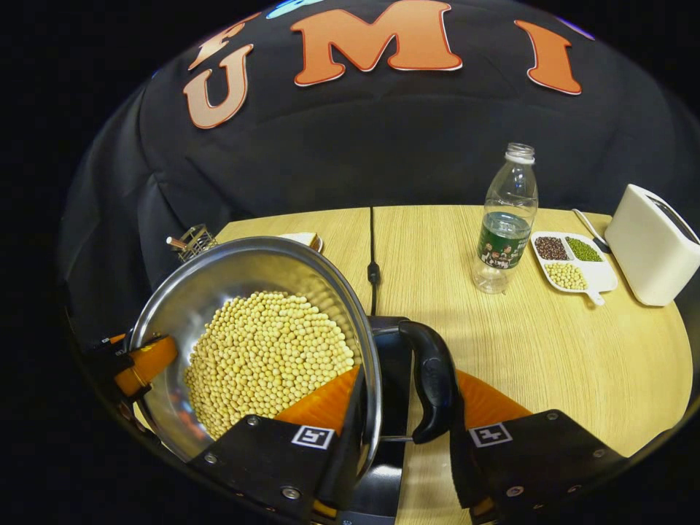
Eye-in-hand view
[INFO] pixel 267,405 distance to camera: 15.6 centimetres.
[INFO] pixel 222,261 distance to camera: 22.5 centimetres.
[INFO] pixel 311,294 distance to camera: 21.5 centimetres.
